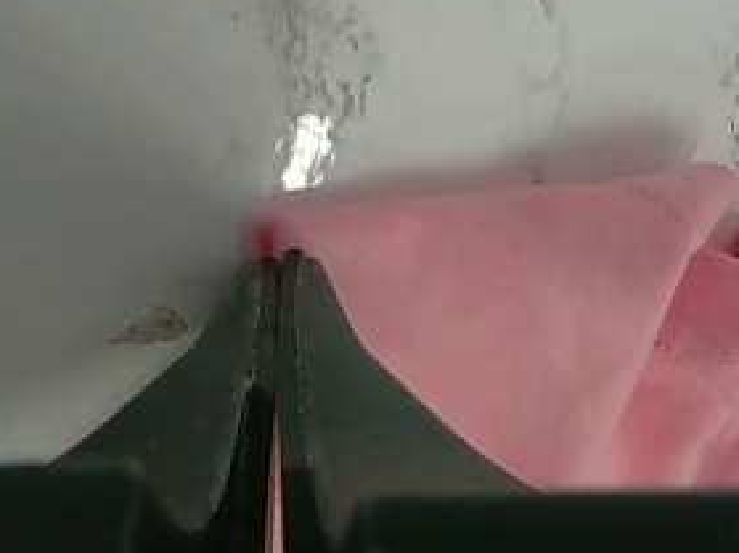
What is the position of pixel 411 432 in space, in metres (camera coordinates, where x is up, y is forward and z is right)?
(-0.012, 0.085, 0.003)

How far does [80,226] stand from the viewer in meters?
0.131

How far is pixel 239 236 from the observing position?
148 millimetres

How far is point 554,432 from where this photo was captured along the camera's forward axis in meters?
0.194

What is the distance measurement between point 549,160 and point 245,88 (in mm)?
66

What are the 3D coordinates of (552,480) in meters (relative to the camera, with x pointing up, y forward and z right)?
(-0.037, 0.198, 0.033)

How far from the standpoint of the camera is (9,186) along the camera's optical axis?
0.404 ft

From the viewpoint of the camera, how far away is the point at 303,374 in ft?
0.319

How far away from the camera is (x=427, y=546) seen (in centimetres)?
3.4

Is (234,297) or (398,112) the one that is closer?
(234,297)

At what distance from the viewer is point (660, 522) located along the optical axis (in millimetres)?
35

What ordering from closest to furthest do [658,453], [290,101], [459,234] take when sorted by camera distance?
1. [290,101]
2. [459,234]
3. [658,453]

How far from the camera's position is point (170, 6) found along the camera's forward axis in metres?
0.127

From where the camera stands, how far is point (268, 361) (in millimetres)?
102

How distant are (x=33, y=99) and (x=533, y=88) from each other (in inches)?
3.41

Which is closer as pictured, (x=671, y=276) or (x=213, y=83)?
(x=213, y=83)

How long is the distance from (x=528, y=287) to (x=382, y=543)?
0.483 ft

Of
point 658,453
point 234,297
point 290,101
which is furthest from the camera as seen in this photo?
point 658,453

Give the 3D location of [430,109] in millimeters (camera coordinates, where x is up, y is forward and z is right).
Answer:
(26, 161, 9)

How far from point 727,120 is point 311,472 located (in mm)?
164

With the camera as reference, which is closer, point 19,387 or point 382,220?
point 19,387
